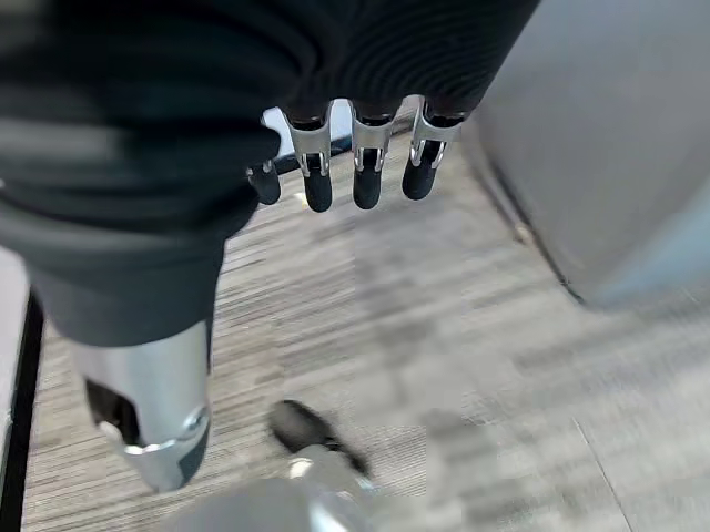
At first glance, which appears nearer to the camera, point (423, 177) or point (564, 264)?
point (423, 177)

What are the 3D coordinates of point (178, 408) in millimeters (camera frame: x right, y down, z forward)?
(-34, 27, 75)

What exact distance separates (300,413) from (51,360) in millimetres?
633

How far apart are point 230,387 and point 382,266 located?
0.432 meters

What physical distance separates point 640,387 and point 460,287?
339 mm

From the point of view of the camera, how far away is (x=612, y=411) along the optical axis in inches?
23.13

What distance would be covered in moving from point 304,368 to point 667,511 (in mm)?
633

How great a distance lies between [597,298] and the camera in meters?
0.645

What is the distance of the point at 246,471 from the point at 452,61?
74.5 cm

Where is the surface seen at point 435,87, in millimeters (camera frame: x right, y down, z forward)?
(24, -49, 88)

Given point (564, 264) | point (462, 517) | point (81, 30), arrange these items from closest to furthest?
point (81, 30) → point (462, 517) → point (564, 264)

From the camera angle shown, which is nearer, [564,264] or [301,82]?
[301,82]

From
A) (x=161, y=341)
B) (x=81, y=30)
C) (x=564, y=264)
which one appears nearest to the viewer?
(x=81, y=30)

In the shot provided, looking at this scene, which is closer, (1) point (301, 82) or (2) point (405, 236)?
(1) point (301, 82)

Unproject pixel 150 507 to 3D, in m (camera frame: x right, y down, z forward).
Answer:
(-0.362, 0.434, 0.677)

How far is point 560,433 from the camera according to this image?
591 millimetres

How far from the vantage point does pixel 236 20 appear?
4.9 cm

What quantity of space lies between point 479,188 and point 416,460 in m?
0.623

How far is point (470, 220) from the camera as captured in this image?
81.5cm

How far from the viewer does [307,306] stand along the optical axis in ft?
2.664

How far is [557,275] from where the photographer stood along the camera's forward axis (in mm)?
709

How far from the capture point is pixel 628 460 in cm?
55.5

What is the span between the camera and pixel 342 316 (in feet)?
2.554
